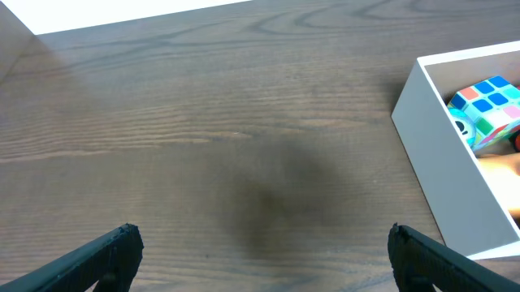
What's the left-right separation from the fingertips to the colourful puzzle cube seen at (488,100)? (Unit: centimetres) Don't use digits.

Right: twenty-four centimetres

From the wrist camera view, how far is the round blue-and-grey toy seen at (465,124) from the fingertips? (Unit: centimetres) Don't use digits.

Twenty-eight centimetres

How far must the jaws travel forward to reach the level of the colourful puzzle cube seen at (488,100)? (Unit: centimetres) Don't use digits.

Twenty centimetres

